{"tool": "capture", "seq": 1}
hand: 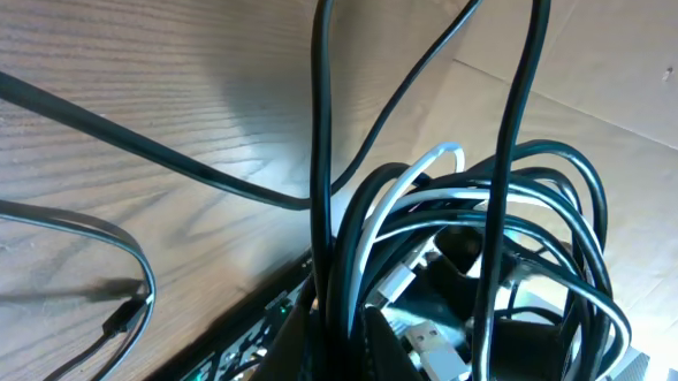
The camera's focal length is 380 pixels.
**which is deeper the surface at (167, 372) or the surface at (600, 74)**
the surface at (600, 74)

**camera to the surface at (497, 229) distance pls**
10.6 centimetres

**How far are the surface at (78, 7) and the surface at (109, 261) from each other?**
14.2 centimetres

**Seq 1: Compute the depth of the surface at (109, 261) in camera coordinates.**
22.1 centimetres

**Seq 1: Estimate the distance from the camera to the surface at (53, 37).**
13.9 centimetres

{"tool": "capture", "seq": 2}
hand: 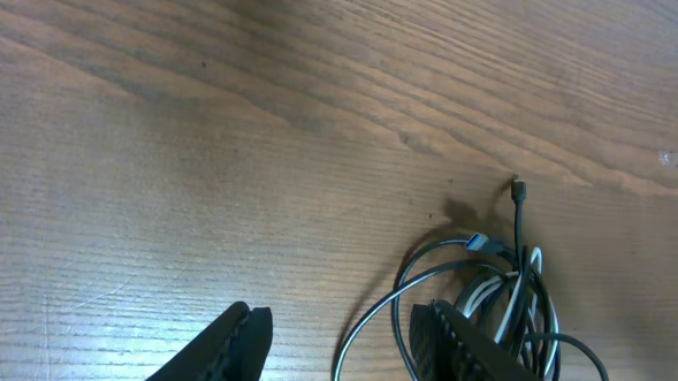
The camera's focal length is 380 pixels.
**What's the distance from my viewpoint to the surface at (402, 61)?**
26.8 centimetres

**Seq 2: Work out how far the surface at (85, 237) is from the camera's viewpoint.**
19.5 centimetres

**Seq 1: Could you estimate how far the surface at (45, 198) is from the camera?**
16.7 centimetres

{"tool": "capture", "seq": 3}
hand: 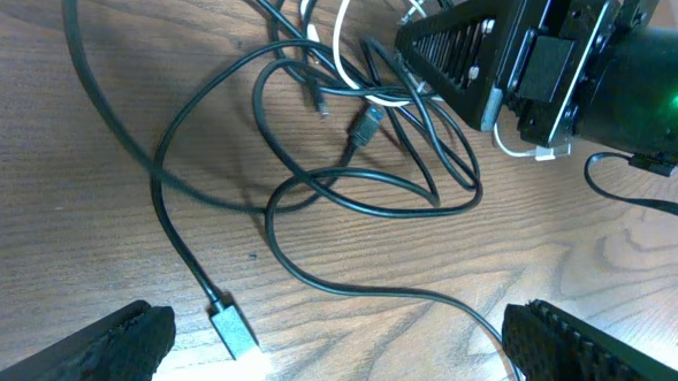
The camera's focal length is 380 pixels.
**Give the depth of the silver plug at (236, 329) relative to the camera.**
19.9 centimetres

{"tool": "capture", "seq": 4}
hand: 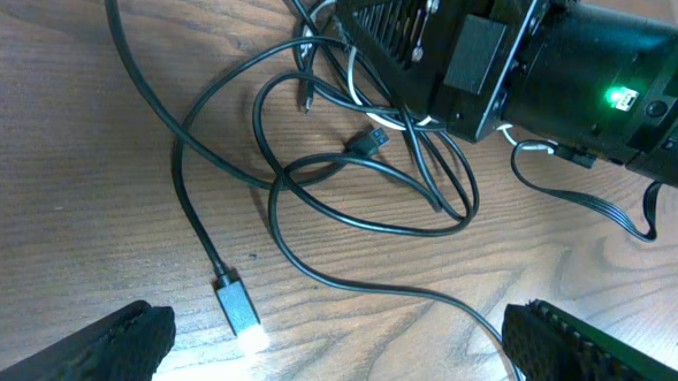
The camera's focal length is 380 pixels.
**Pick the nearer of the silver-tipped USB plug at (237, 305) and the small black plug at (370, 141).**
the silver-tipped USB plug

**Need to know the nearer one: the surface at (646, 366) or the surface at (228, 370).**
the surface at (646, 366)

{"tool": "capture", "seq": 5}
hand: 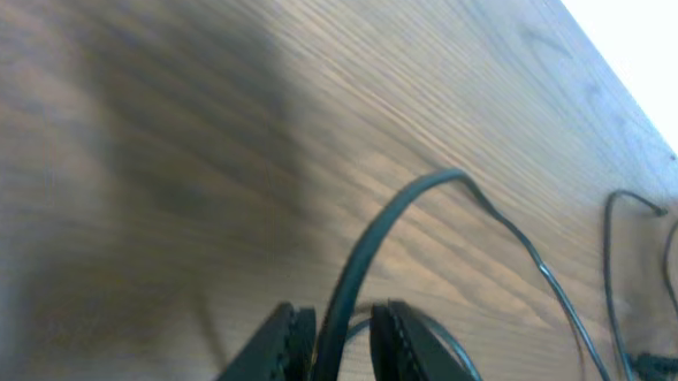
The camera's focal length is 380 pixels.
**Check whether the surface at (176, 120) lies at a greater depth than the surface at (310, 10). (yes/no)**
no

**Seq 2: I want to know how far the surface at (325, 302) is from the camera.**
24.4 centimetres

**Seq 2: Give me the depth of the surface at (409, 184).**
26.8 centimetres

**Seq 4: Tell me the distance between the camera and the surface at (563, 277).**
36.6 centimetres

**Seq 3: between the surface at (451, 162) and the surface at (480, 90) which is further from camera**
the surface at (451, 162)

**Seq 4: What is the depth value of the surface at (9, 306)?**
15.7 centimetres

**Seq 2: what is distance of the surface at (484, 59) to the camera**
29.6 centimetres

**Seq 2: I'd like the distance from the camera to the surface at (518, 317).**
26.8 centimetres

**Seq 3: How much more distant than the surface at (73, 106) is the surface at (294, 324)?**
3.8 centimetres

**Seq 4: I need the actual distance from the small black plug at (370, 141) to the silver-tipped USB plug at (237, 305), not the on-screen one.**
14.0 centimetres

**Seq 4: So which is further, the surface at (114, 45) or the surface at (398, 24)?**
the surface at (114, 45)

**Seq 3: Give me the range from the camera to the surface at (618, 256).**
43.0 centimetres

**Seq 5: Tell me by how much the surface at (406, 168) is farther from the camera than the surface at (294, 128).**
4.1 centimetres

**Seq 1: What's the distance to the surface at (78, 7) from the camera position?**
14.1 centimetres

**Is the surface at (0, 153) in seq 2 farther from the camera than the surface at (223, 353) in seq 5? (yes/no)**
yes

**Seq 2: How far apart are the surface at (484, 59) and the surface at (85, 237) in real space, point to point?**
29.7 centimetres

